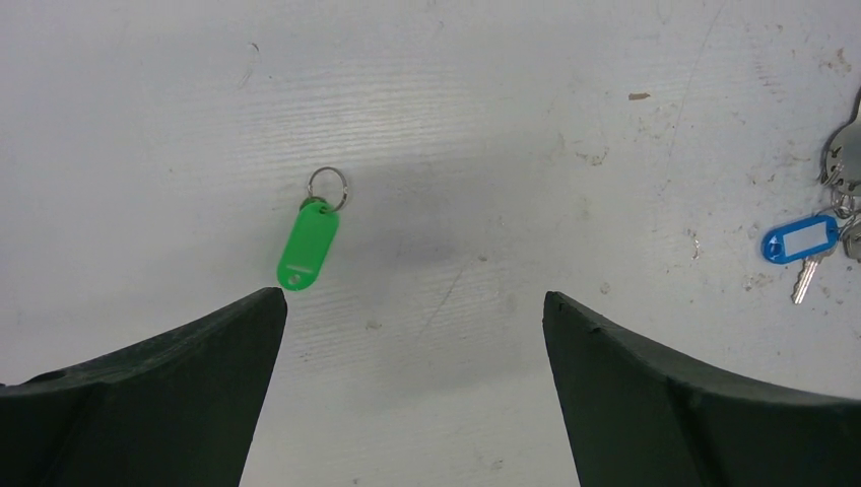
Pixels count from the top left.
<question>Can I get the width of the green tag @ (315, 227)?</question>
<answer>2.0 centimetres</answer>
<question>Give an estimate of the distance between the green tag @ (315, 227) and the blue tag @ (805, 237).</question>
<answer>29.3 centimetres</answer>
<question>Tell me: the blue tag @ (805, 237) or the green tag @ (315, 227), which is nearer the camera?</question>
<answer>the green tag</answer>
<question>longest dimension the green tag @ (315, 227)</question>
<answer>5.0 centimetres</answer>
